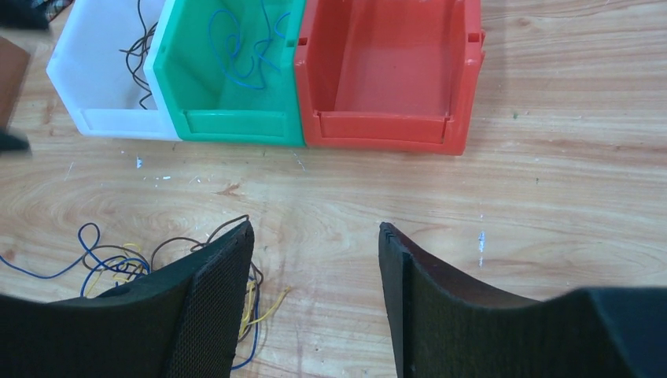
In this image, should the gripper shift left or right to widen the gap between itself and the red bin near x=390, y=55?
Left

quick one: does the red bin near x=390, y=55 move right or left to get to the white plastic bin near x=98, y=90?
Left

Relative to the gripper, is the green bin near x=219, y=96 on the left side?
Yes

